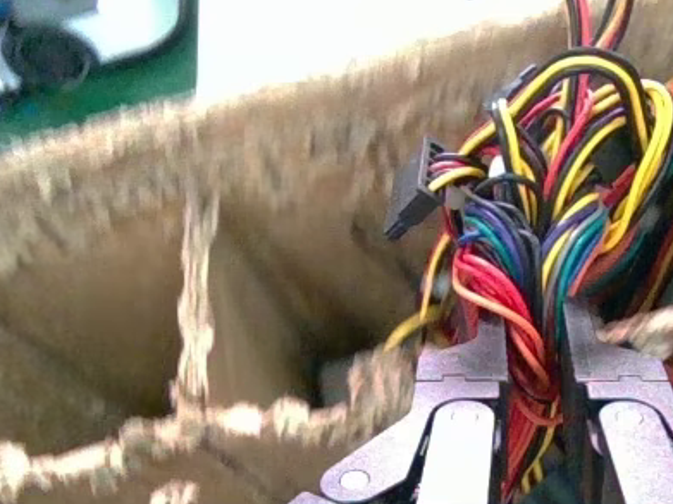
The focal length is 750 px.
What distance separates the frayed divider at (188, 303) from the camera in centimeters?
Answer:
The camera is 21.0 cm from the frayed divider at (188, 303).
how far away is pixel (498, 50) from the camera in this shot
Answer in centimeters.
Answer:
The depth is 21.3 cm.
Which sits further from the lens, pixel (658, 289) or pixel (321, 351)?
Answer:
The farther one is pixel (321, 351).
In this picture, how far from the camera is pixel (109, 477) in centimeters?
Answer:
It's roughly 19.5 cm from the lens.
